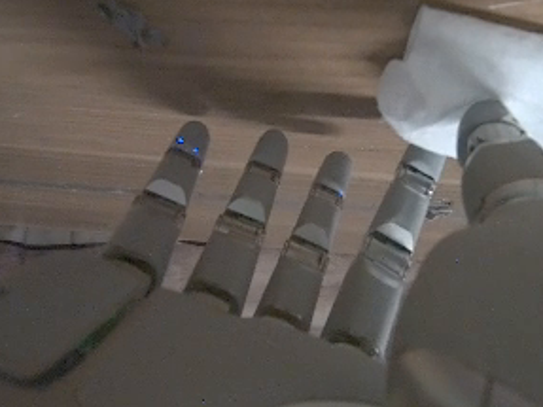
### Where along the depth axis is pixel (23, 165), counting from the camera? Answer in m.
0.319 m.

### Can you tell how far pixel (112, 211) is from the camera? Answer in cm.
44.7 cm.

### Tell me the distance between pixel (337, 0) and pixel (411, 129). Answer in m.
0.043 m.

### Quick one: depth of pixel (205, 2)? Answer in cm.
12.5 cm.

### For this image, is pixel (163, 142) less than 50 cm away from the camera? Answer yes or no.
Yes.

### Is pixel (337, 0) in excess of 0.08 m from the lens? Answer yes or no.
Yes.

